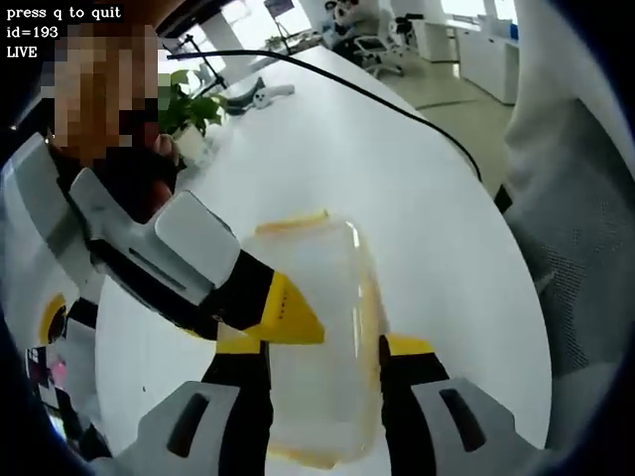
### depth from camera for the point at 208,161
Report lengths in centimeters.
I'd say 46.0 centimeters.

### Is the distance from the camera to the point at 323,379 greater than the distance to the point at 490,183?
no

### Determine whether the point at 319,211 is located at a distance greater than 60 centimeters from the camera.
no

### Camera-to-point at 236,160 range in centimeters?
It's about 40.2 centimeters away.

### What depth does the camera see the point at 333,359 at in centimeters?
It's 16.7 centimeters away.

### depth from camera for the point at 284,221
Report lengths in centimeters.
Around 26.3 centimeters.

